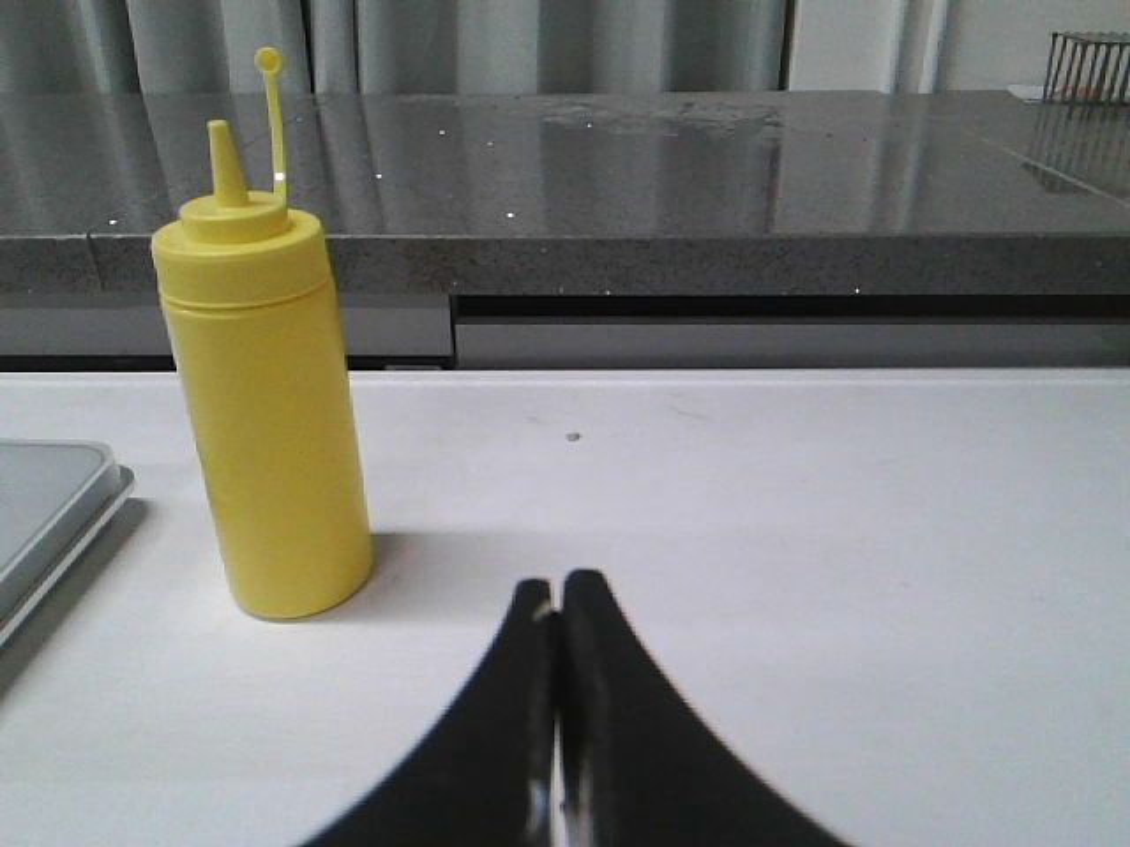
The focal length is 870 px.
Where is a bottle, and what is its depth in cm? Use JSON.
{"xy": [267, 415], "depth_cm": 32.4}
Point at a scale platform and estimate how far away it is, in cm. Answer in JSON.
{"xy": [45, 503], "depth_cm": 39.1}
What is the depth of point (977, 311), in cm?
58.9
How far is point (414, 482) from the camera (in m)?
0.470
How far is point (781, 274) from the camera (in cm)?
55.0
